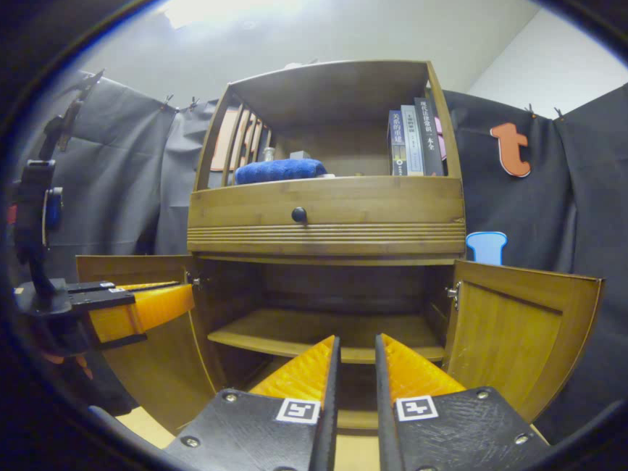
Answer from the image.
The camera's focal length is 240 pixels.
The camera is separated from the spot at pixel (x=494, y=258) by 61.4 cm.
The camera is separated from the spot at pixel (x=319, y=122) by 82.8 cm.
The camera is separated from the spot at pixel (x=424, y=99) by 48.7 cm.
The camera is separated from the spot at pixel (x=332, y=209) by 38.1 cm.
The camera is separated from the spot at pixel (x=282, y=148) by 87.6 cm.
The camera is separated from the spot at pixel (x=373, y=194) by 36.8 cm.
